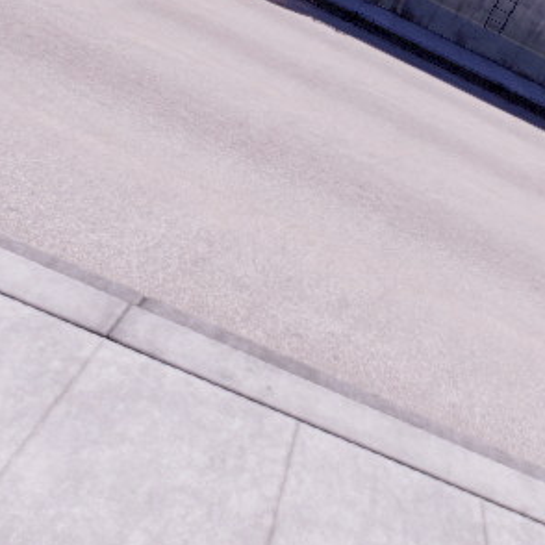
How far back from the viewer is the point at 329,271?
574 cm

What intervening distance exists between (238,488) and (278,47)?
9680 millimetres

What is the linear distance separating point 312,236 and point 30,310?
9.80 ft

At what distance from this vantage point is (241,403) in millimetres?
3816

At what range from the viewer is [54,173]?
5386mm

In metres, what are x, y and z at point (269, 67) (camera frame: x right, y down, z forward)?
(-0.05, -3.58, 10.04)

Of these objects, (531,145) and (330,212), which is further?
(531,145)

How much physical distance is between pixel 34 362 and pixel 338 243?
337 centimetres

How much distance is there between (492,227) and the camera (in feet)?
26.7

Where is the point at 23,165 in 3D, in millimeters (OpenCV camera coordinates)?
(-2055, -939, 5309)

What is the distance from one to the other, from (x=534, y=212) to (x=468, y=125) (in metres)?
3.68

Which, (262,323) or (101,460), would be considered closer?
(101,460)

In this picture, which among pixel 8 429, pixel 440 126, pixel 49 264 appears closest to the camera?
pixel 8 429

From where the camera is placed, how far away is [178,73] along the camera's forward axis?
27.0 feet

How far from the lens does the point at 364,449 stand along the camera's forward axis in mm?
3864

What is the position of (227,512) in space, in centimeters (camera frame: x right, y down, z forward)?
(-19, 113, 327)

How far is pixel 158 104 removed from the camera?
7.20 m

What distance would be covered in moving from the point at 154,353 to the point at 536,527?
2.59 m

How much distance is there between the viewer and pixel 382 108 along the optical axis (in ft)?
35.2

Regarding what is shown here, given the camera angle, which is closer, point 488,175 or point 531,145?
point 488,175

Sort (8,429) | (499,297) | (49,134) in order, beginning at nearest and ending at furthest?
(8,429) < (49,134) < (499,297)

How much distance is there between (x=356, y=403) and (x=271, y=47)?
8.76 metres

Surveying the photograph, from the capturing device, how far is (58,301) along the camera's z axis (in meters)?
3.90
